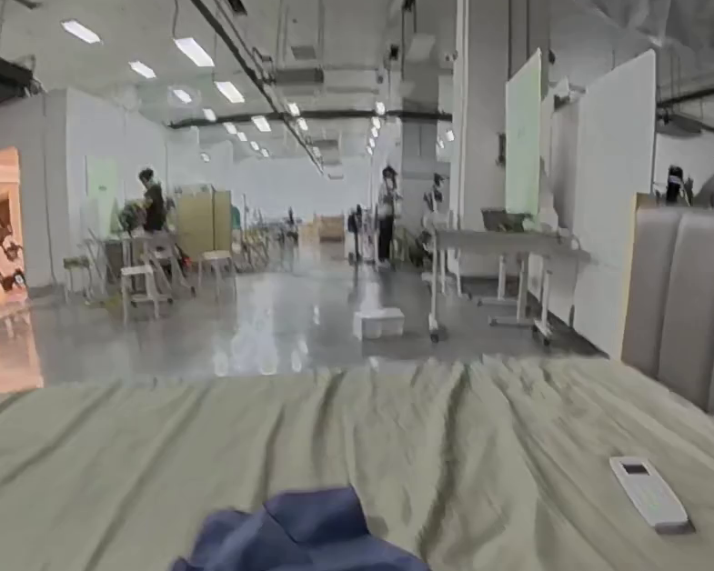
[request] Which has the lower depth value, the spot at (42, 226) or the spot at (588, 345)? Answer in a sentence.
[reply] The nearer to the camera, of the spot at (42, 226) and the spot at (588, 345), is the spot at (588, 345).
[request] How far do you reckon the spot at (96, 528) is from the spot at (42, 226)? Answer in m. Answer in a sentence.
[reply] distance from the spot at (96, 528) to the spot at (42, 226) is roughly 7.36 metres
[request] Answer this for the image: the spot at (514, 175) closer to the camera than the spot at (233, 565)? (yes/no)
[reply] no
[request] Which sits closer to the camera, the spot at (96, 528) or the spot at (231, 294), in this frame? Answer in a sentence.
[reply] Looking at the spot at (96, 528) and the spot at (231, 294), the camera sits closer to the spot at (96, 528).
[request] Please report the distance between the lens and the spot at (87, 109). Answer in m. Answer in a sentence.
[reply] The range from the camera to the spot at (87, 109) is 6.78 metres.
